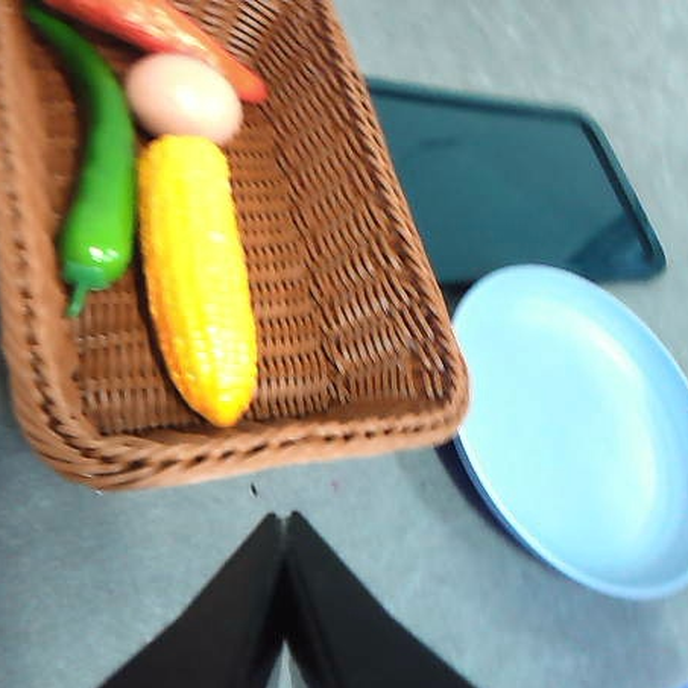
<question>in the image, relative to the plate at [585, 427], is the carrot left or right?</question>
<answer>left</answer>
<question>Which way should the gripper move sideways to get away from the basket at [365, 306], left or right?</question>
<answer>left</answer>
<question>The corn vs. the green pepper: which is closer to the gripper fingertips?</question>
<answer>the corn</answer>
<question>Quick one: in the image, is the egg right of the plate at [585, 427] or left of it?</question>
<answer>left</answer>
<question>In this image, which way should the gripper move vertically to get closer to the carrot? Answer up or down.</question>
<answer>up</answer>
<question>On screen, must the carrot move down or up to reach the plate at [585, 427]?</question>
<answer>down</answer>
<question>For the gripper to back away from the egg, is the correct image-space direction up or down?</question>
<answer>down</answer>
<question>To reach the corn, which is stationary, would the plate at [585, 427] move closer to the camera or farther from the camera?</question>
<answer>closer</answer>
